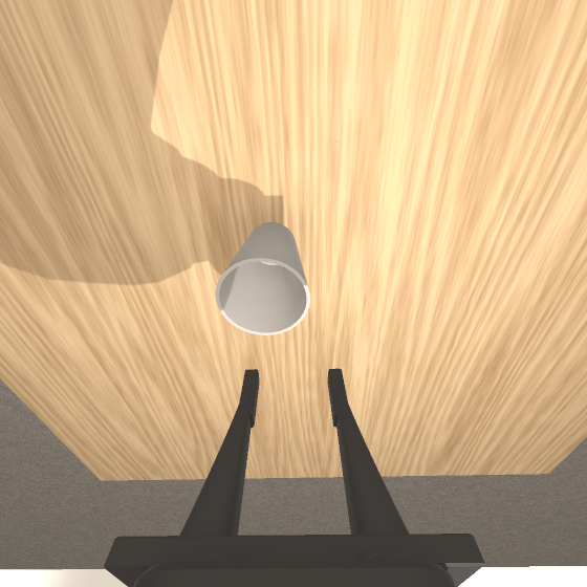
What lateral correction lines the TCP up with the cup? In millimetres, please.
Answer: left 30 mm
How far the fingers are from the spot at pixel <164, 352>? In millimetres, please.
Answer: 353 mm
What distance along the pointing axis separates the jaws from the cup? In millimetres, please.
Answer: 170 mm
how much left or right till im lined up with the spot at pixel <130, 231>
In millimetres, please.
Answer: left 181 mm
